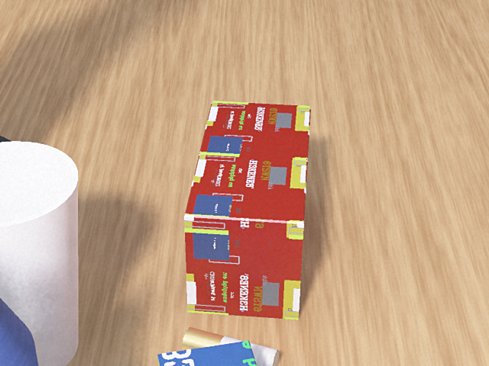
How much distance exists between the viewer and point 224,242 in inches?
19.01

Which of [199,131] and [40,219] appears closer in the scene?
[40,219]

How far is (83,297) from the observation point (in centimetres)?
52.5

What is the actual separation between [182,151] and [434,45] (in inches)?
10.64

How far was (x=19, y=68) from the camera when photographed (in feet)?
2.464

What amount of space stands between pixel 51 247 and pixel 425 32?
0.491 meters

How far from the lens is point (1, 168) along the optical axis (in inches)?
18.14

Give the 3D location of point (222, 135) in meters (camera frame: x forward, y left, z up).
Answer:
(0.539, 0.013, 0.028)

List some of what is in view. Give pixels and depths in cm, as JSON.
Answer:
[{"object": "box", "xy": [248, 211], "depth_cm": 47.8}]

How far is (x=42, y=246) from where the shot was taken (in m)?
0.419

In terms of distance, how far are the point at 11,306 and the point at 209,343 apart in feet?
0.347

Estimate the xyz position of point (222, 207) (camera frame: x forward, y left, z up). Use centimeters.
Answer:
(48.1, 1.2, -1.3)

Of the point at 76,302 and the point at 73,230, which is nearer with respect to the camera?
the point at 73,230

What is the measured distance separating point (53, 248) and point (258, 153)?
0.146m

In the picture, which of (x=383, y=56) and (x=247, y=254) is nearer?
(x=247, y=254)

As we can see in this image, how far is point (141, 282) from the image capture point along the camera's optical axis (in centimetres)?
53.6

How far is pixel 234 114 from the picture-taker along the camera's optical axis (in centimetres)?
55.9

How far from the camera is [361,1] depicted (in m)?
0.866
